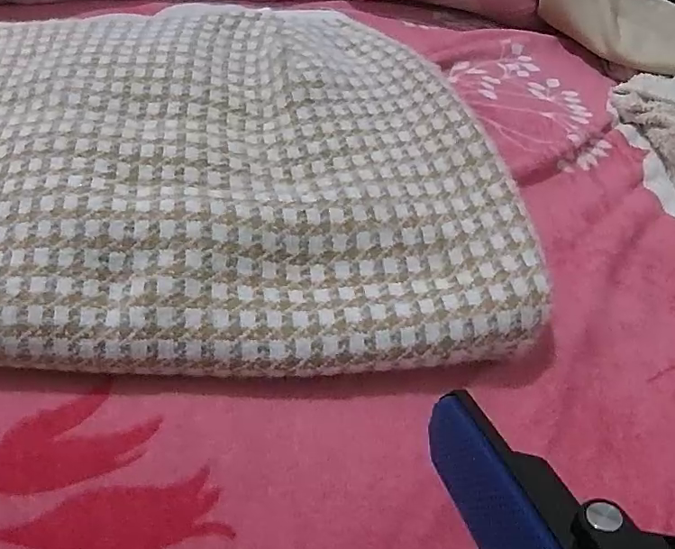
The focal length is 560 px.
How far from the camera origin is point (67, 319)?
21.5 centimetres

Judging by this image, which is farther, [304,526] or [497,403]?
[497,403]

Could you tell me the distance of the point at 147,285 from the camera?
23.0cm

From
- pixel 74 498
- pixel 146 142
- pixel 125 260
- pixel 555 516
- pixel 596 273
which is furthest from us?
pixel 596 273

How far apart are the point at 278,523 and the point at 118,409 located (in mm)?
85

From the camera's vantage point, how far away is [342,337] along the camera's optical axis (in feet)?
0.788

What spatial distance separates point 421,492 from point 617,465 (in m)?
0.105

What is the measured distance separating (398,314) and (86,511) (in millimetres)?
157

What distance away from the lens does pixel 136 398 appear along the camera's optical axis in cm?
22.8

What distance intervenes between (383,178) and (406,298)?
2.84 inches

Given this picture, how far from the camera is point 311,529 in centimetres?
20.5

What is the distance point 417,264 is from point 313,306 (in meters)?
0.057

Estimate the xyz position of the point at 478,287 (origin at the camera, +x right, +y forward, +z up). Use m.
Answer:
(0.067, 0.257, -0.006)

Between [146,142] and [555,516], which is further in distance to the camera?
[146,142]

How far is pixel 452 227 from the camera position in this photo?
0.278m

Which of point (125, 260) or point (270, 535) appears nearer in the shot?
point (270, 535)

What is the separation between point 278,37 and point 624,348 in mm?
300

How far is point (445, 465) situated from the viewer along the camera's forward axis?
115 mm

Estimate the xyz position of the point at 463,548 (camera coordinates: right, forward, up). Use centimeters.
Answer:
(5.7, 20.7, -11.1)

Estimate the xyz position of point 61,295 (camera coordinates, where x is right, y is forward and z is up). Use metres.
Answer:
(-0.118, 0.219, -0.010)

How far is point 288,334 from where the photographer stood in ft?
0.778

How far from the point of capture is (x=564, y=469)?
23.3 centimetres

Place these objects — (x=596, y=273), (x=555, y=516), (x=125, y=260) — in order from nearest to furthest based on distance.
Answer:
(x=555, y=516) < (x=125, y=260) < (x=596, y=273)
